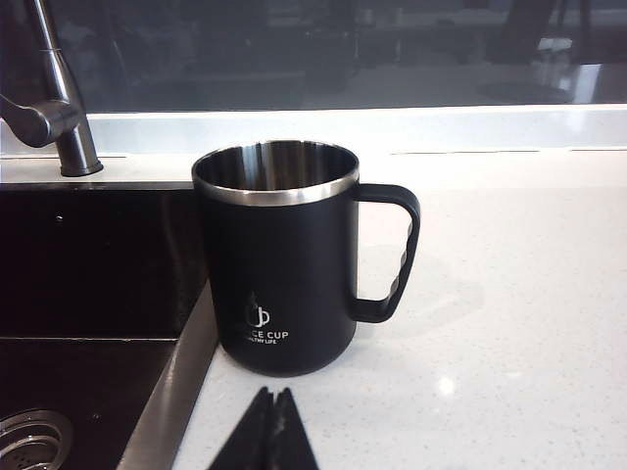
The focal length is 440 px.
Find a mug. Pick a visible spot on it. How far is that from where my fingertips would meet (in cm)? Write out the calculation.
Where the fingertips would meet: at (277, 406), depth ≈ 9.6 cm
Mug: at (279, 258), depth ≈ 20.2 cm
Ahead = object depth - fingertip depth = 20.2 - 9.6 = 10.6 cm
Right of the fingertips ≈ -0.9 cm
Down from the fingertips ≈ -2.6 cm
Straight-line distance = sqrt(ahead^2 + right^2 + down^2) = sqrt(10.6^2 + (-0.9)^2 + (-2.6)^2) = 11.0 cm
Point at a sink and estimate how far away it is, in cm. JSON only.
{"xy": [93, 284], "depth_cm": 53.0}
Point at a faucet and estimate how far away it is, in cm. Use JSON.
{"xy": [59, 109], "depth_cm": 49.7}
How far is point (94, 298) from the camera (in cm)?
53.8
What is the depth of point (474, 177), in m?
0.511
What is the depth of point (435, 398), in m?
0.227
